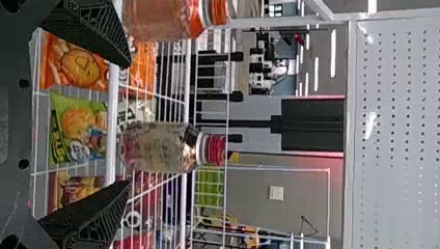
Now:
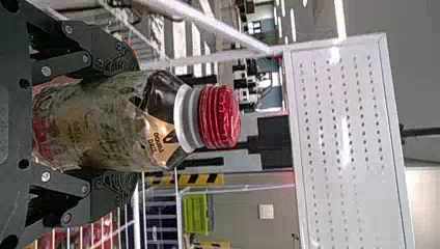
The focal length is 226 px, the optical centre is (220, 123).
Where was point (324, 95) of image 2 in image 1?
[386, 69]
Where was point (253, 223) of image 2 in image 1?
[264, 202]
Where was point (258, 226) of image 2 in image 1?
[269, 206]
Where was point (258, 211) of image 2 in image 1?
[269, 191]
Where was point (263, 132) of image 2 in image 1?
[284, 113]
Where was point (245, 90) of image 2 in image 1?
[260, 75]
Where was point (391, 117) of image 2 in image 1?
out of view
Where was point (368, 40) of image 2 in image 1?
out of view
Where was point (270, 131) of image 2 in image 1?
[294, 113]
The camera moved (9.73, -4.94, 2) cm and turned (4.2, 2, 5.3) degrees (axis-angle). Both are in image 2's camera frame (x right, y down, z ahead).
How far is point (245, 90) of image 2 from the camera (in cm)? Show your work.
Same point in image 1: (260, 75)
Lens distortion: small
Corrected for the turn = (260, 75) rotated by (-4.2, -2, -5.3) degrees = (248, 89)
Parallax in x = 248 - 245 = 3 px, too small to triangulate
Estimated depth ≈ 856.6 cm
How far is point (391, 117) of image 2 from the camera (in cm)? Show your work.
Same point in image 1: out of view, so can't triangulate
Estimated depth ≈ 40.7 cm
